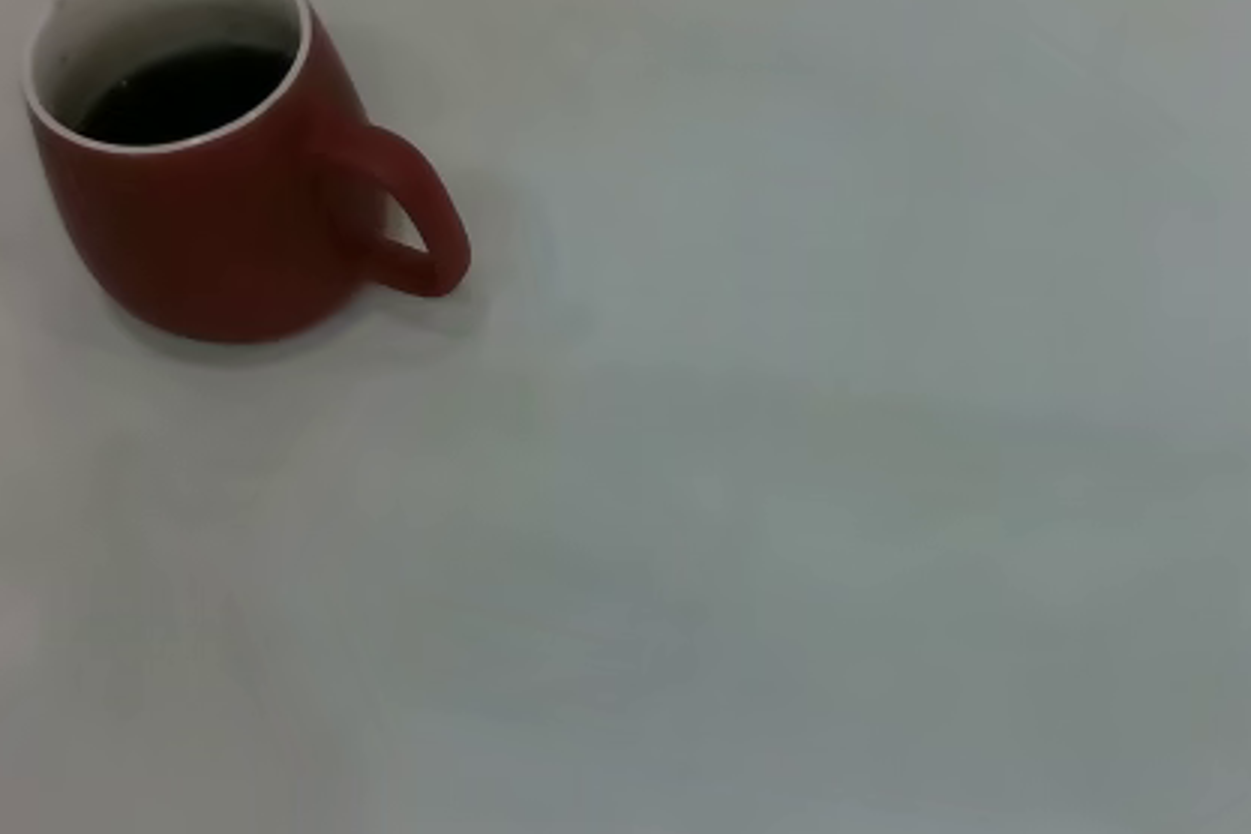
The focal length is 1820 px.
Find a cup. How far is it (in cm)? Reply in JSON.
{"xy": [193, 196], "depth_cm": 50.4}
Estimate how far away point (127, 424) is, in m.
0.551
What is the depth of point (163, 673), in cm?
51.1
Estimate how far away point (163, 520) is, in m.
0.535
